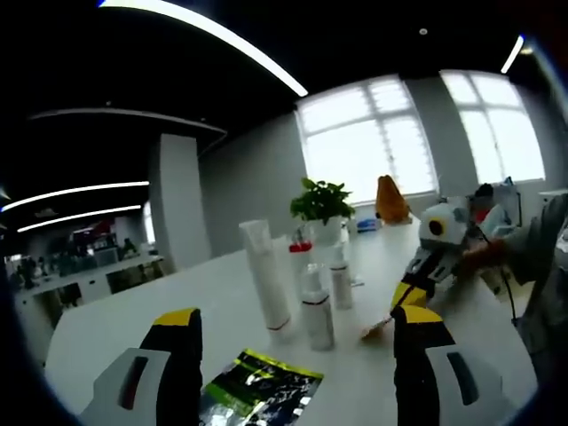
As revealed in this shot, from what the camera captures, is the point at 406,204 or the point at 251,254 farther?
the point at 406,204

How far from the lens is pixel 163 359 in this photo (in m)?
0.19

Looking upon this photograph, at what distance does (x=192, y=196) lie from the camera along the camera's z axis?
2.57 m

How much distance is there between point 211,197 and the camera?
3.46 m

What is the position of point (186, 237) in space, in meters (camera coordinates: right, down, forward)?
(-1.555, 0.195, 2.438)

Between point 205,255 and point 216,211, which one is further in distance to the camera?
point 216,211

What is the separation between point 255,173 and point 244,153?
0.44 meters

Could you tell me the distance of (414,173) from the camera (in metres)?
1.89

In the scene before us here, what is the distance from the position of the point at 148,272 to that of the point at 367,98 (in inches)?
209.86

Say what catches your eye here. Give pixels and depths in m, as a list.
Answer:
- broad white pillar [177, 200]: 2.342 m
- long white counter [177, 302]: 0.438 m
- potted green plant [321, 206]: 1.028 m

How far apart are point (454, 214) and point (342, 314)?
24.4 cm

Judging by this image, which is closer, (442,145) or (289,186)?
(442,145)

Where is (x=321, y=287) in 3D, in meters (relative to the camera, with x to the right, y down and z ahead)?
(0.034, 0.076, 0.215)

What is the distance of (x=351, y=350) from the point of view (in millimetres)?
198

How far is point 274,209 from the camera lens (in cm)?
280.9

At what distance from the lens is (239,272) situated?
27.71 inches

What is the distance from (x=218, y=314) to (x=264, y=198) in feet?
8.52

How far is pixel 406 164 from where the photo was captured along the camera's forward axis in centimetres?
192.9
